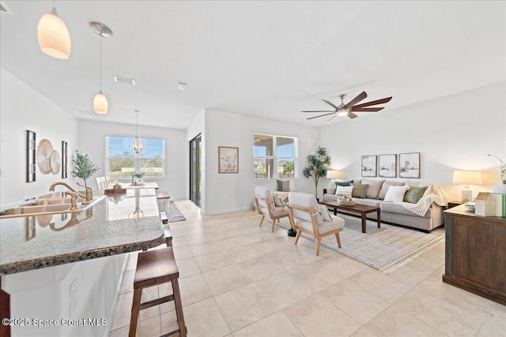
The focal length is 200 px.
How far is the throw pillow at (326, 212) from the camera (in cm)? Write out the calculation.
Endpoints: (320, 204), (328, 221)
True size: about 28.7 cm
Size in pixels = sqrt((328 - 320)^2 + (221 - 204)^2) = 19 px
Depth = focal length * true size / size in pixels = 200 * 28.7 / 19 = 302.1 cm
